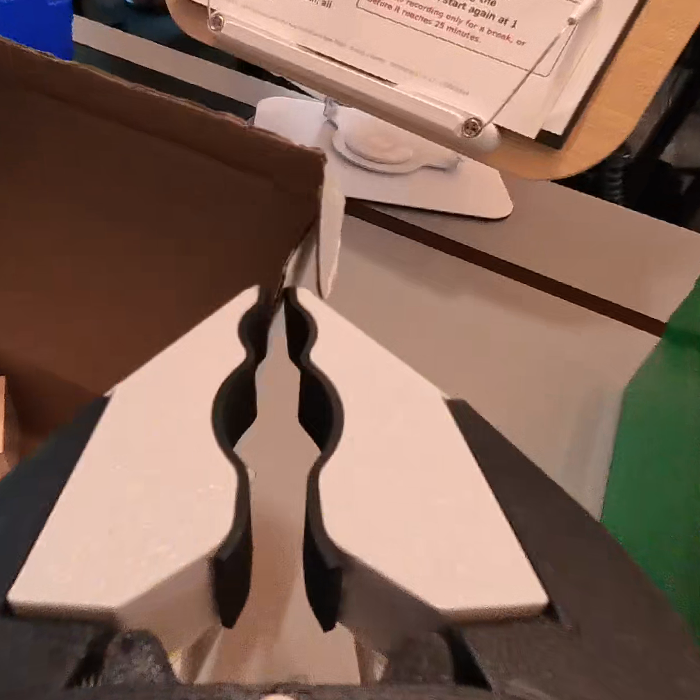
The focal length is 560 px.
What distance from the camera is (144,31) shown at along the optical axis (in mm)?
2438

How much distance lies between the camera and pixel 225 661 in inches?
8.20

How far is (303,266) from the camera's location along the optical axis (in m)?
0.160

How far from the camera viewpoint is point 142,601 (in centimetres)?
6.2

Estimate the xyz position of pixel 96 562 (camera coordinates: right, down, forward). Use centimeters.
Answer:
(-3.1, 2.6, 6.5)

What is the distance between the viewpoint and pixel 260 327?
121mm

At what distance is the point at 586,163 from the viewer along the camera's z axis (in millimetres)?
343

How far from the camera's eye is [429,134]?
0.360 m

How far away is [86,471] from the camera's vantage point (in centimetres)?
7.6

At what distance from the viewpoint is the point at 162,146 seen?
0.576 feet

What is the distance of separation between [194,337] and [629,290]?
1.369ft

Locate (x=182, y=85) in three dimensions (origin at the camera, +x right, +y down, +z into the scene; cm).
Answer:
(-16.9, -26.3, 53.1)

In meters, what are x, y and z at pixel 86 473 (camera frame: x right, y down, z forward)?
(-0.038, 0.018, 0.076)

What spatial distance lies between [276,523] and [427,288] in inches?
8.16
